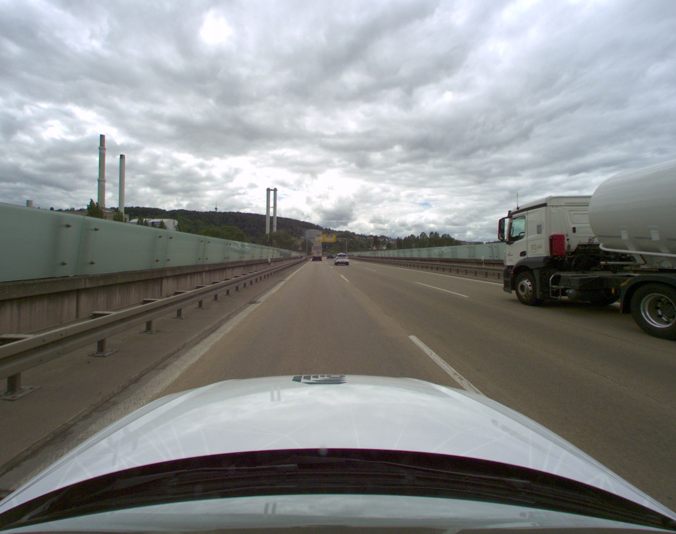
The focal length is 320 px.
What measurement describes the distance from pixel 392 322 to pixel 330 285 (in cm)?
927

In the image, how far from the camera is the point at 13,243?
3974 millimetres

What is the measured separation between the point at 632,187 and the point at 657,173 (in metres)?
0.43

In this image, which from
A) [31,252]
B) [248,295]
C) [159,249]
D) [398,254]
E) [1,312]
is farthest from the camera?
[398,254]

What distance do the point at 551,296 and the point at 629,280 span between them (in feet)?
5.25

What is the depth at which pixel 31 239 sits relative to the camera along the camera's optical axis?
4219 millimetres

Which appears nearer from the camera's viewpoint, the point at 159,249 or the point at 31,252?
the point at 31,252

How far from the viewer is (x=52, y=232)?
14.9ft

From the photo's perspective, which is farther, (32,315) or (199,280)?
(199,280)

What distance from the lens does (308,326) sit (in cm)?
686

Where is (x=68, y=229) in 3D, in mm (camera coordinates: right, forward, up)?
(-4524, 5058, 609)

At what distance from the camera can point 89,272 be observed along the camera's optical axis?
5.50 m

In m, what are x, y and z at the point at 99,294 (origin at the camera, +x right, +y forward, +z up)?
(-4.46, 5.73, -0.51)

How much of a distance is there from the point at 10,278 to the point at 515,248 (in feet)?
38.7

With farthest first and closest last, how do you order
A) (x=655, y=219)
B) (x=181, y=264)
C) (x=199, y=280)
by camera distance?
(x=199, y=280)
(x=181, y=264)
(x=655, y=219)

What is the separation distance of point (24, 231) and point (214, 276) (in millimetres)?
8448

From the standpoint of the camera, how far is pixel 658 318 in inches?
247

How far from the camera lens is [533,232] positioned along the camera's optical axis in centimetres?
953

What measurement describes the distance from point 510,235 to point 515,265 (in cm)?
107

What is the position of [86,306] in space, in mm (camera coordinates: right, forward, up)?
(-4467, 5427, -700)

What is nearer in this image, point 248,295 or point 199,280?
point 199,280

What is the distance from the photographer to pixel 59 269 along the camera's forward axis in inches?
187

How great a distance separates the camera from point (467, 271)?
24.7m
